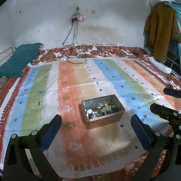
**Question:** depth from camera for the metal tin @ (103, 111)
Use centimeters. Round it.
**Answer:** Roughly 34 centimeters

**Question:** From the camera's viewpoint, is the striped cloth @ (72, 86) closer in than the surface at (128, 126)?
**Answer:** No

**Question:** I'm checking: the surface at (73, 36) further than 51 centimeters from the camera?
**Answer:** Yes

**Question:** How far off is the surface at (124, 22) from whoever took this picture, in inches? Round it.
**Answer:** Roughly 35 inches

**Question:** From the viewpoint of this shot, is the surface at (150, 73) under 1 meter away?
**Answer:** Yes

